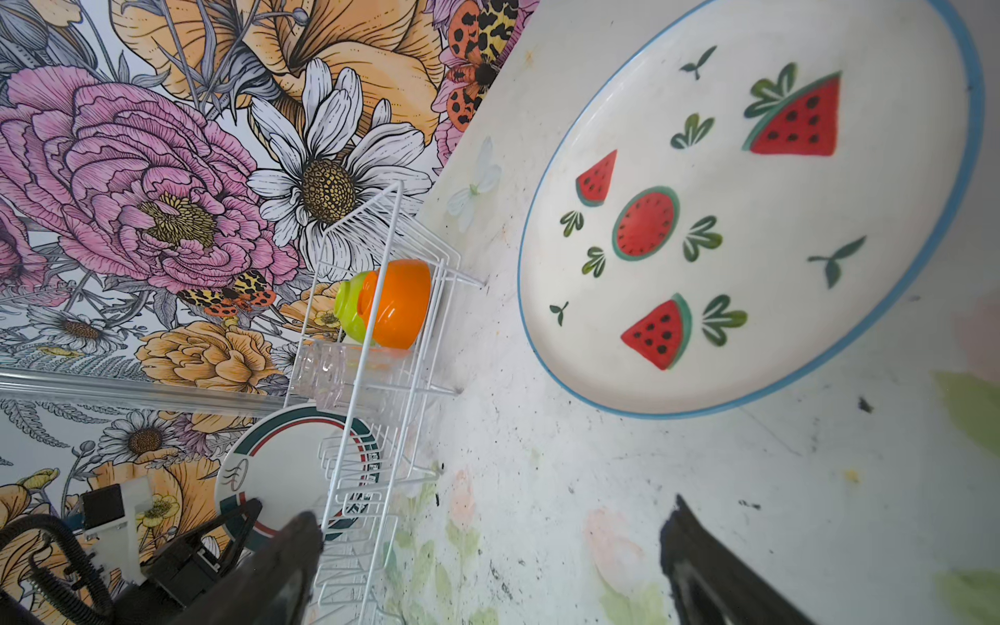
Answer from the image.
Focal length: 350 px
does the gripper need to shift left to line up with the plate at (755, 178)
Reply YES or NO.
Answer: NO.
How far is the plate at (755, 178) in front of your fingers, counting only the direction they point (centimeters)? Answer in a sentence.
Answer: Moving straight along its axis, the tool tip reaches the level of the plate at (755, 178) after 10.6 centimeters.
